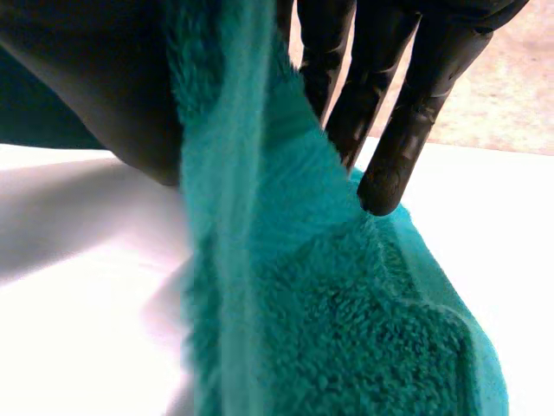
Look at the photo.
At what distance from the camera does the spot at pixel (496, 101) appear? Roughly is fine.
approximately 54 cm
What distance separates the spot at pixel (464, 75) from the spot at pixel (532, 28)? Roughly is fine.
approximately 10 cm
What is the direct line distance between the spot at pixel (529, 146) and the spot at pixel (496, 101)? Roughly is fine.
approximately 9 cm
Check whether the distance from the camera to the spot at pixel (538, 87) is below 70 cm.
yes
